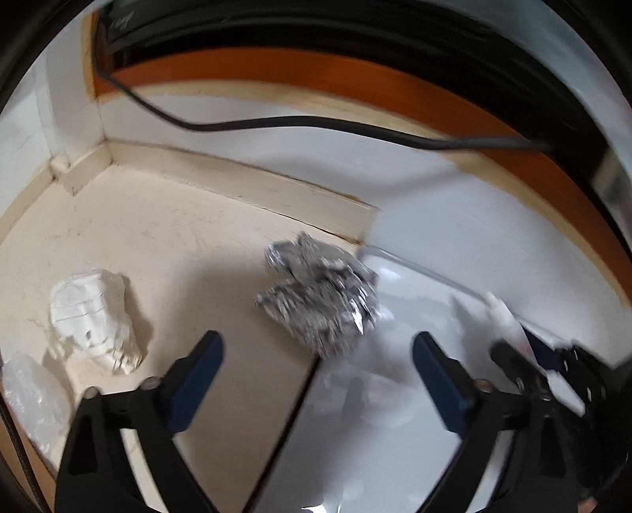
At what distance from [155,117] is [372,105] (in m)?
0.211

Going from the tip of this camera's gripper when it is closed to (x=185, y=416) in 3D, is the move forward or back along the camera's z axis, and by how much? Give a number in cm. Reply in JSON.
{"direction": "back", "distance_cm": 6.4}

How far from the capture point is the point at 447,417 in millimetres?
69

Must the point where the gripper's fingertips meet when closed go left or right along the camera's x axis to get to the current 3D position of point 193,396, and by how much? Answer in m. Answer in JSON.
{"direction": "left", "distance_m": 0.046}

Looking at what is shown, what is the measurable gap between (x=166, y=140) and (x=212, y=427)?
256 mm

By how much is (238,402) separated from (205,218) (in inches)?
6.13

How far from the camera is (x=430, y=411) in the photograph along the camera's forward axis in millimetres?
129

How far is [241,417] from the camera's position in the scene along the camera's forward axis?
0.377 feet

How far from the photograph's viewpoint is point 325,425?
0.393 feet

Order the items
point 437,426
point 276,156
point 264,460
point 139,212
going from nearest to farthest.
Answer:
point 264,460, point 437,426, point 276,156, point 139,212

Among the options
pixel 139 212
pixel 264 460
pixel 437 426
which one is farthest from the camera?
pixel 139 212

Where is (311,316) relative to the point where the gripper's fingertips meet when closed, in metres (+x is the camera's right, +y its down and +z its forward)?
(-0.001, -0.007, 0.002)

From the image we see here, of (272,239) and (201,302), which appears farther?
(272,239)

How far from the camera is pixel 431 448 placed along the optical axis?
0.371ft

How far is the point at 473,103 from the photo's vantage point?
89mm

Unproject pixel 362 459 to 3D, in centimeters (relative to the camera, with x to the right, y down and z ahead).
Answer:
(2.8, 11.4, 10.8)

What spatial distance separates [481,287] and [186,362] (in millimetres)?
222

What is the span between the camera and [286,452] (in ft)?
0.352

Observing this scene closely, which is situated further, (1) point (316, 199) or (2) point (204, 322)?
(1) point (316, 199)

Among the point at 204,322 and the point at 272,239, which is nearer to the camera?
the point at 204,322

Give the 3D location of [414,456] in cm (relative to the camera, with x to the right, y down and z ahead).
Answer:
(6.3, 12.0, 11.0)

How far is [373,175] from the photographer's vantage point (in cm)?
15.4

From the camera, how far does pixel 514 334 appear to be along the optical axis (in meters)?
0.143

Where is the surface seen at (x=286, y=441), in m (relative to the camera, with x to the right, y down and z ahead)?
(-0.016, 0.099, 0.111)

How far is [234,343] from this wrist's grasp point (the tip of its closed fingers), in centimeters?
5.3

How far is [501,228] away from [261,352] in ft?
0.607

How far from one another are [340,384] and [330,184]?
138 millimetres
